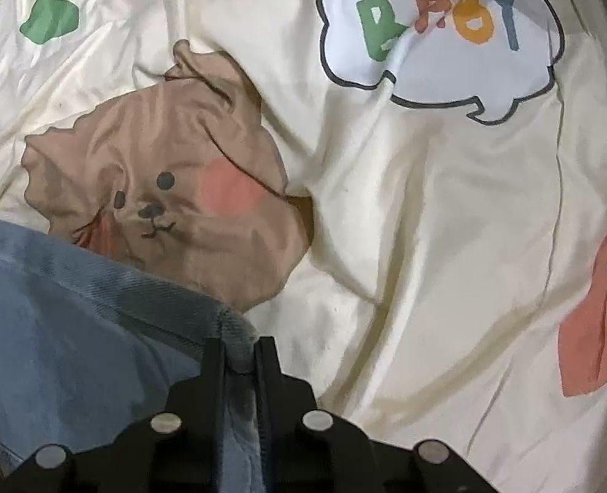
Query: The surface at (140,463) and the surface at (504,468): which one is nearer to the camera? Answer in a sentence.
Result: Of the surface at (140,463) and the surface at (504,468), nearest the camera position is the surface at (140,463).
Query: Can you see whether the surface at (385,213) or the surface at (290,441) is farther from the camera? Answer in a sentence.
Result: Of the pair the surface at (385,213) and the surface at (290,441), the one farther out is the surface at (385,213).
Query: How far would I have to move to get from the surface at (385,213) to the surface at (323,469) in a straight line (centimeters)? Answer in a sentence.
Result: The surface at (385,213) and the surface at (323,469) are 14.6 centimetres apart.
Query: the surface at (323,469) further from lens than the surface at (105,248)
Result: no
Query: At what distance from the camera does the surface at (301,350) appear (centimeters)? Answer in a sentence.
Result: The camera is separated from the surface at (301,350) by 20.1 centimetres.
